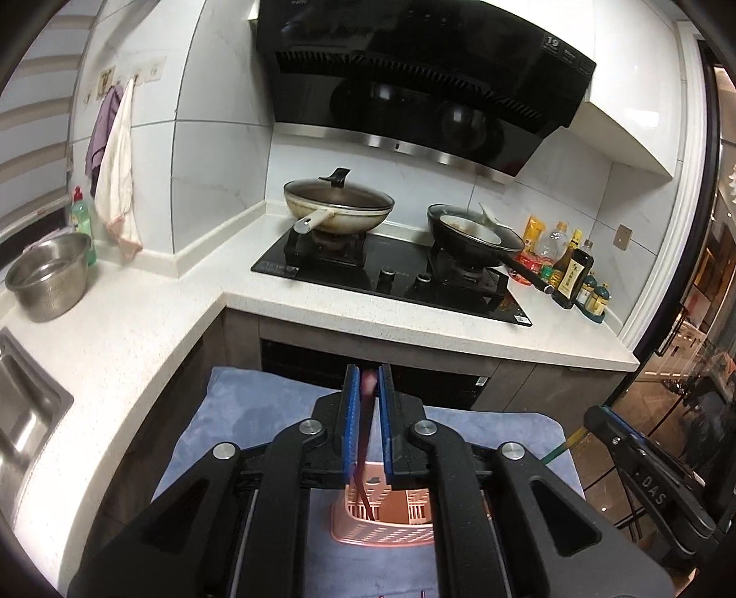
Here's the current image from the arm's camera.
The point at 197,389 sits 49 centimeters from the camera.
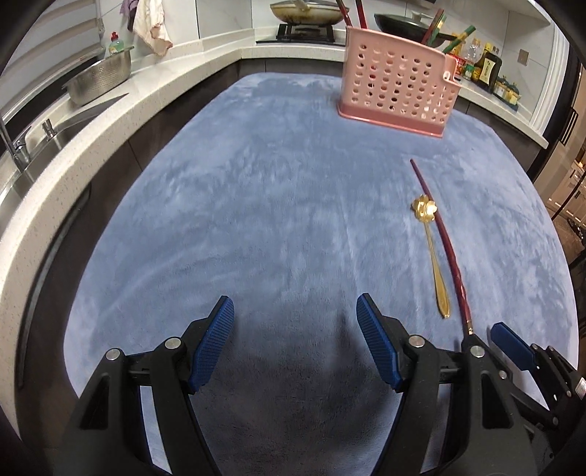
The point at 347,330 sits 14 centimeters from the camera.
